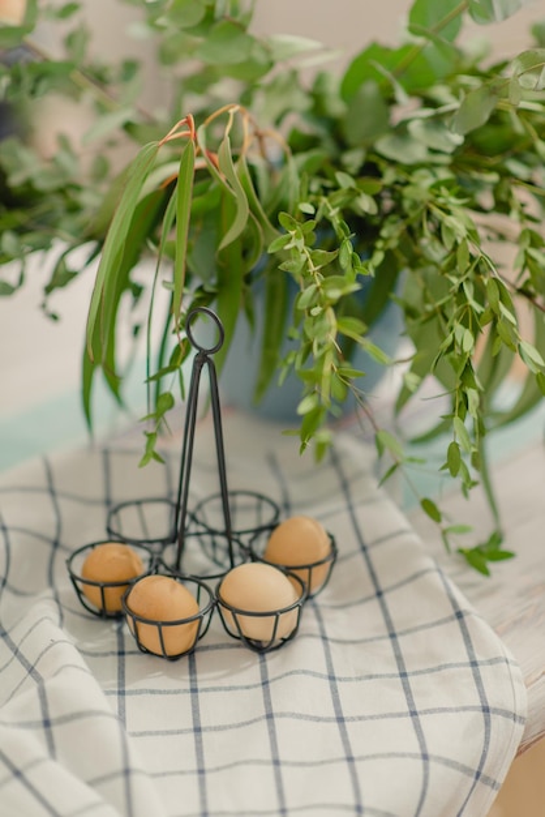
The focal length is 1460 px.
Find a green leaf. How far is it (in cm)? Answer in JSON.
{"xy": [117, 247], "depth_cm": 79.6}
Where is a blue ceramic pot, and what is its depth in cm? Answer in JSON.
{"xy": [292, 385], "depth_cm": 107.9}
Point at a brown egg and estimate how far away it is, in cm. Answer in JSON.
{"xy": [260, 599], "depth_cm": 82.4}
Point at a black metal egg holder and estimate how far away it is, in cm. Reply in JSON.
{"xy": [200, 531], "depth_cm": 93.5}
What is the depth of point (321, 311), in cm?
76.6
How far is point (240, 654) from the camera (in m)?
0.85
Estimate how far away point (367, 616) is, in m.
0.88
